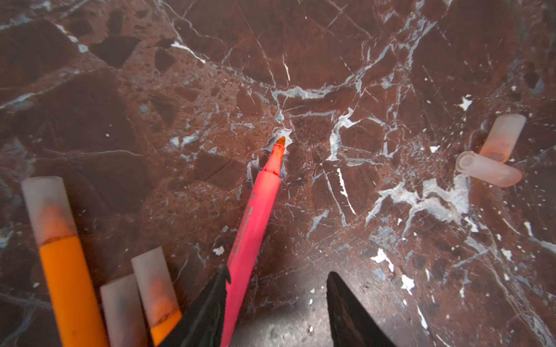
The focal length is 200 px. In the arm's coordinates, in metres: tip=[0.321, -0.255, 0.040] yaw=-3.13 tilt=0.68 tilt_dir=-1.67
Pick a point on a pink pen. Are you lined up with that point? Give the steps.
Pink pen: at (244, 253)
Where the gripper would land if it went straight down: (271, 268)
Error right in the image ≈ -0.017 m
Error up in the image ≈ 0.011 m
Image right, in the arm's axes = (cos(yaw), sin(yaw)) = (cos(-3.13), sin(-3.13)) = (-1.000, -0.012)
Image up, in the arm's axes = (-sin(yaw), cos(yaw)) = (0.012, -1.000)
Move = error right × image right + error up × image up = -0.017 × (-1.000, -0.012) + 0.011 × (0.012, -1.000) = (0.017, -0.011) m
New position = tip + move = (0.321, -0.255) + (0.017, -0.011) = (0.338, -0.266) m
Distance to move = √(0.017² + (-0.011)²) = 0.02025 m
Lined up (within 0.02 m)? 0.02025 ≥ 0.02, so no
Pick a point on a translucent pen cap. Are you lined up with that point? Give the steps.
Translucent pen cap: at (157, 292)
Where the gripper would land if it went straight down: (271, 268)
Error right in the image ≈ -0.063 m
Error up in the image ≈ -0.007 m
Image right, in the arm's axes = (cos(yaw), sin(yaw)) = (cos(-3.13), sin(-3.13)) = (-1.000, -0.012)
Image up, in the arm's axes = (-sin(yaw), cos(yaw)) = (0.012, -1.000)
Move = error right × image right + error up × image up = -0.063 × (-1.000, -0.012) + (-0.007) × (0.012, -1.000) = (0.063, 0.008) m
New position = tip + move = (0.321, -0.255) + (0.063, 0.008) = (0.384, -0.247) m
Distance to move = √(0.063² + 0.008²) = 0.064 m
Lined up (within 0.02 m)? 0.064 ≥ 0.02, so no
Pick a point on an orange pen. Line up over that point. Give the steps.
Orange pen: at (82, 331)
Where the gripper would land if it went straight down: (271, 268)
Error right in the image ≈ -0.097 m
Error up in the image ≈ -0.023 m
Image right, in the arm's axes = (cos(yaw), sin(yaw)) = (cos(-3.13), sin(-3.13)) = (-1.000, -0.012)
Image up, in the arm's axes = (-sin(yaw), cos(yaw)) = (0.012, -1.000)
Move = error right × image right + error up × image up = -0.097 × (-1.000, -0.012) + (-0.023) × (0.012, -1.000) = (0.097, 0.024) m
New position = tip + move = (0.321, -0.255) + (0.097, 0.024) = (0.418, -0.231) m
Distance to move = √(0.097² + 0.024²) = 0.100 m
Lined up before the move (within 0.02 m)? 0.100 ≥ 0.02, so no
